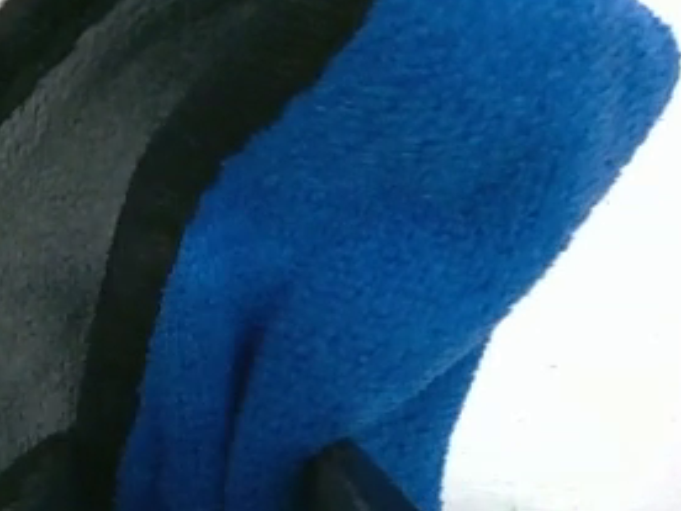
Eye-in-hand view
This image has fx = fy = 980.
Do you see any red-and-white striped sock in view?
No, there isn't one.
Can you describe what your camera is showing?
It's a blurry close-up of fuzzy fabric with blue, black and grey areas against a bright white background.
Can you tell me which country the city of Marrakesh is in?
Morocco
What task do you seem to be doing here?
I seem to be handling a piece of soft fabric, perhaps to fold or move it.
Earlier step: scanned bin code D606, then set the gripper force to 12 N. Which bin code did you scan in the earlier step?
The bin code I scanned was D606.
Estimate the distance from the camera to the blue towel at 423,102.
The blue towel at 423,102 sits about 11.1 cm away.
